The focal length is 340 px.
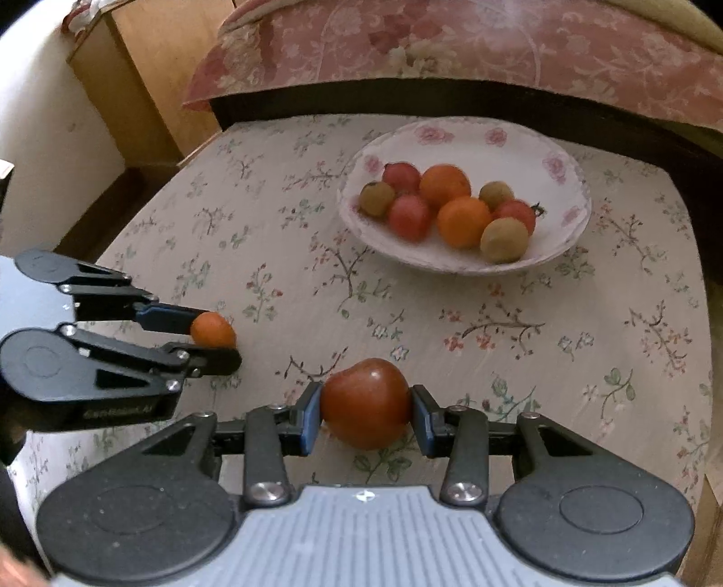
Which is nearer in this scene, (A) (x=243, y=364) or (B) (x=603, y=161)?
(A) (x=243, y=364)

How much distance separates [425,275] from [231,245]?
0.17 metres

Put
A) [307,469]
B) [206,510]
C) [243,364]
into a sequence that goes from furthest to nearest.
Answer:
[243,364], [307,469], [206,510]

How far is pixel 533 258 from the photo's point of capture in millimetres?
166

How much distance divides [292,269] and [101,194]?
1.17 metres

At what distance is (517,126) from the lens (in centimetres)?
23.7

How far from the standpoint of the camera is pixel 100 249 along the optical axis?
897 mm

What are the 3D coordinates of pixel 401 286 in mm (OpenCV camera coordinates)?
(23, -17, 214)

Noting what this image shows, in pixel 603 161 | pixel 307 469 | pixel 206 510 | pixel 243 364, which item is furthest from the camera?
pixel 603 161

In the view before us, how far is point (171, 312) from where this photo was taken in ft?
0.61

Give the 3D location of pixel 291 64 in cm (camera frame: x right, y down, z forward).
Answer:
(-9.4, -31.7, 33.5)

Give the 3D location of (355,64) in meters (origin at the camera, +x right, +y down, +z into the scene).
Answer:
(-0.011, -0.279, 0.303)

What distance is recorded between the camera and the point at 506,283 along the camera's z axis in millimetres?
199

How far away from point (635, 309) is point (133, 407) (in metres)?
0.28

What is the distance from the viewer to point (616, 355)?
15.5 centimetres

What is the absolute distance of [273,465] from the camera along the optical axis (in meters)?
0.07

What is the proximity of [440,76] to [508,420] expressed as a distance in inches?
12.42

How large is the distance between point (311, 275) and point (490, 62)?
26.4 centimetres

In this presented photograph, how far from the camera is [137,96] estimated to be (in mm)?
578

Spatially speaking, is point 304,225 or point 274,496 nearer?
point 274,496

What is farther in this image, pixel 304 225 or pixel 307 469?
pixel 304 225

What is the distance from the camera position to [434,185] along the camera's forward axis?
21.2 cm

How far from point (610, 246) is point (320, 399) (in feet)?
0.72
